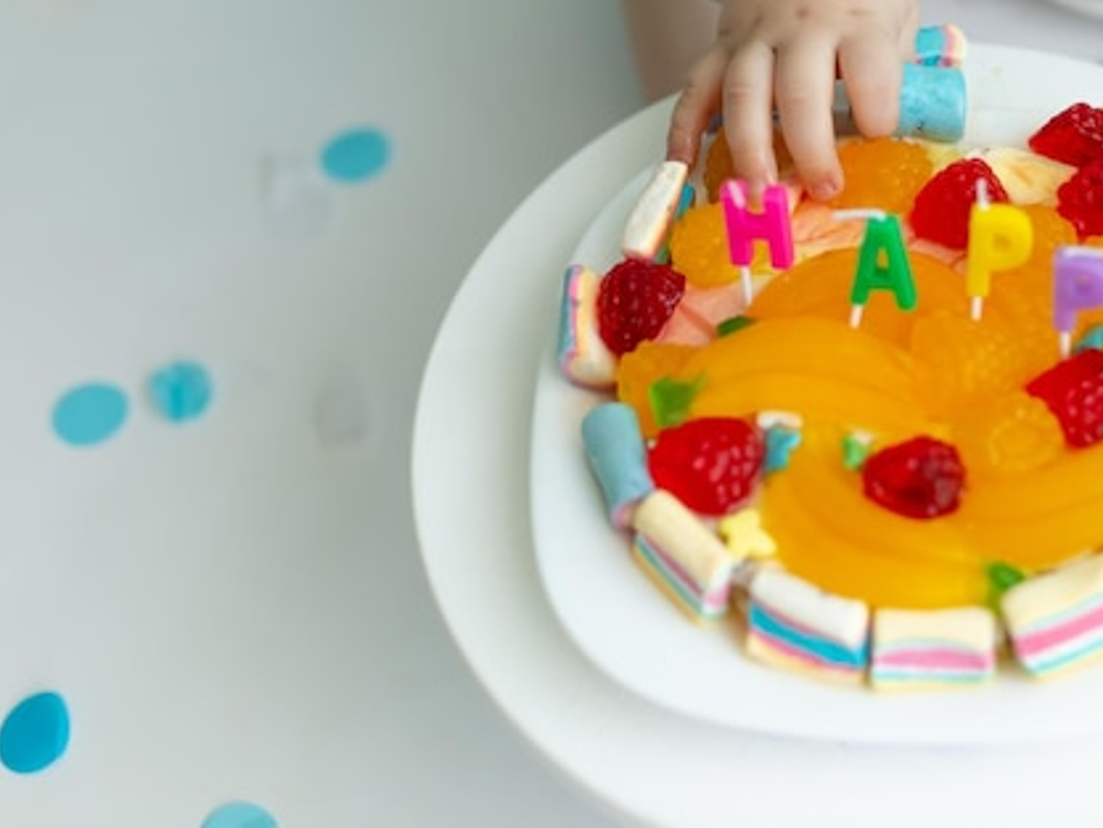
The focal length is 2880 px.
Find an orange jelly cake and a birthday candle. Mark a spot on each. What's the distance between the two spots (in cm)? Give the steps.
Orange jelly cake: pixel (929, 398), depth ~ 74.5 cm
Birthday candle: pixel (757, 228), depth ~ 75.6 cm
Gap in the image plane ~ 6.3 cm
Depth gap = 75.6 - 74.5 = 1.1 cm
Distance = sqrt(gap in the image plane**2 + depth gap**2) = sqrt(6.3**2 + 1.1**2) = 6.4 cm
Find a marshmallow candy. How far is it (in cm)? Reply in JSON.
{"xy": [1069, 615], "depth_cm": 69.9}
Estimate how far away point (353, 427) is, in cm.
93.9
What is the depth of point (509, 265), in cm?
82.4
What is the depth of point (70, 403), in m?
0.955
